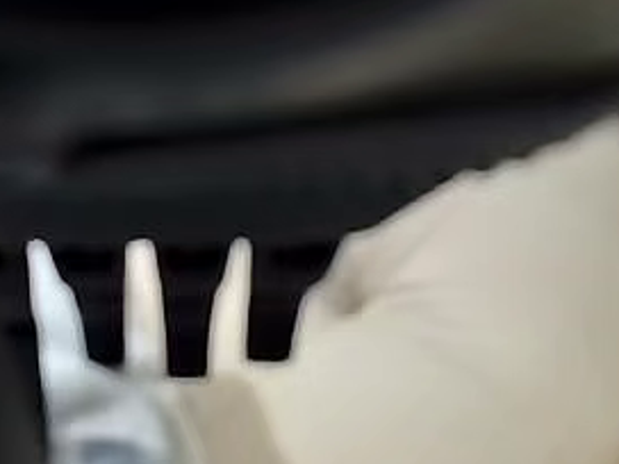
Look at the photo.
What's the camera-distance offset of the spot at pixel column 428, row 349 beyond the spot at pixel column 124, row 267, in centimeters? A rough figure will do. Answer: 21 centimetres
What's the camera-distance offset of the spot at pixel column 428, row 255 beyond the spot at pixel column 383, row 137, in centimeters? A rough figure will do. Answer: 30 centimetres
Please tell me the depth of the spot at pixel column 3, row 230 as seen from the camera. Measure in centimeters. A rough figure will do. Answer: 7 centimetres
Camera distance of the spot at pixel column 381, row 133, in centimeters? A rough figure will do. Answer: 6 centimetres
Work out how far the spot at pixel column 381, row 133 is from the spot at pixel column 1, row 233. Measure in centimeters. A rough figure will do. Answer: 4 centimetres
